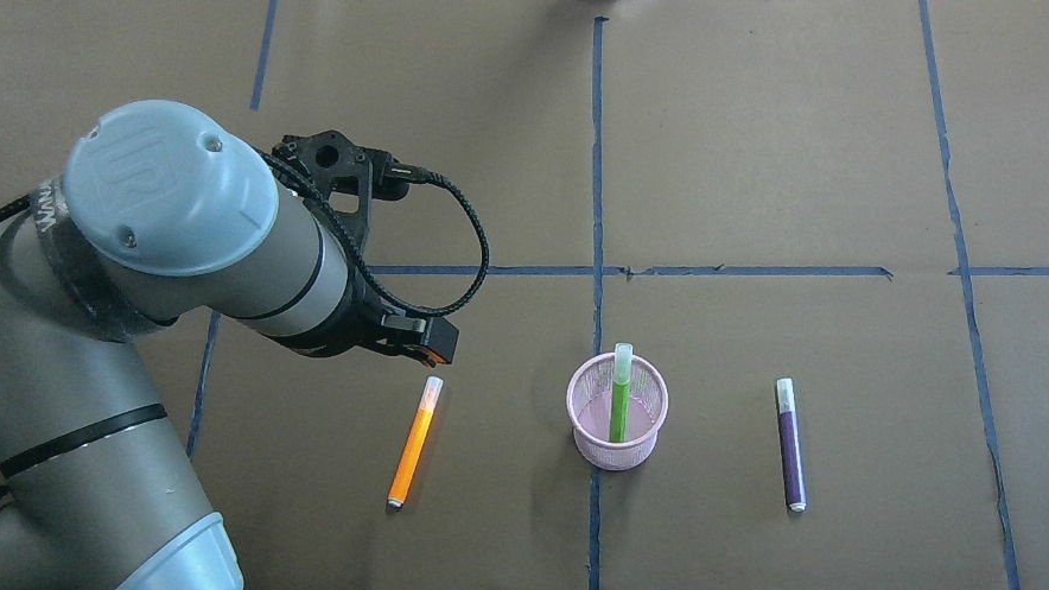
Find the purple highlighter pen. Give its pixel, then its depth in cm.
(786, 388), 85.3 cm
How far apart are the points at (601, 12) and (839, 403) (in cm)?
55.9
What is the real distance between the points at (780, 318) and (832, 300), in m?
0.062
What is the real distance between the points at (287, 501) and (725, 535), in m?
0.425
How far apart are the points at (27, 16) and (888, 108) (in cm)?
104.8
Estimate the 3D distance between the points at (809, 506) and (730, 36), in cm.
57.9
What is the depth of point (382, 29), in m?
1.016
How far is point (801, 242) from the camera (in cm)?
91.1
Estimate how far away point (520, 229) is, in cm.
91.3
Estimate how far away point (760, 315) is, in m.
0.884
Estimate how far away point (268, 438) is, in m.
0.826
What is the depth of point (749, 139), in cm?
96.3
